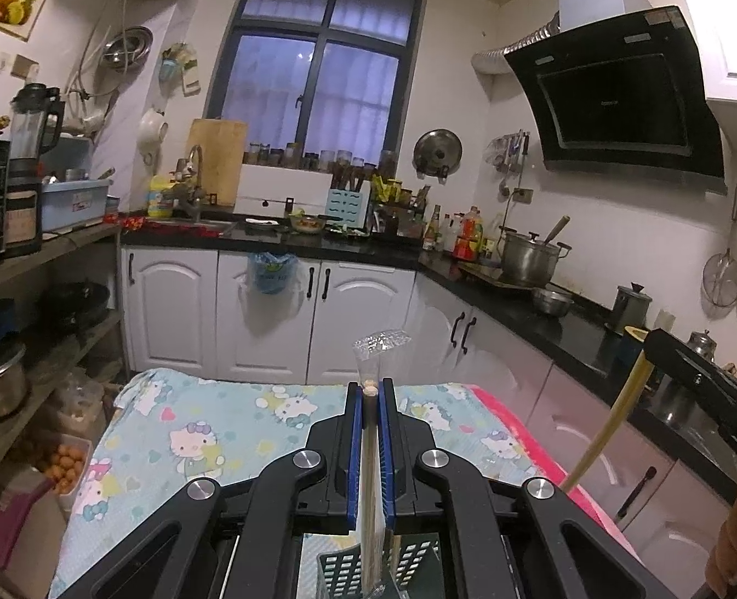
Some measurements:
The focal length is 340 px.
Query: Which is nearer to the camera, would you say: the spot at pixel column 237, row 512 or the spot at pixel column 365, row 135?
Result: Of the spot at pixel column 237, row 512 and the spot at pixel column 365, row 135, nearest the camera position is the spot at pixel column 237, row 512.
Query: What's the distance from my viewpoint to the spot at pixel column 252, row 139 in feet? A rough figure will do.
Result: From the look of it, the spot at pixel column 252, row 139 is 6 ft from the camera.
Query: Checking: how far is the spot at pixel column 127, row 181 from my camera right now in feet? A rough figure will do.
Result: The camera sees the spot at pixel column 127, row 181 at a depth of 4 ft.
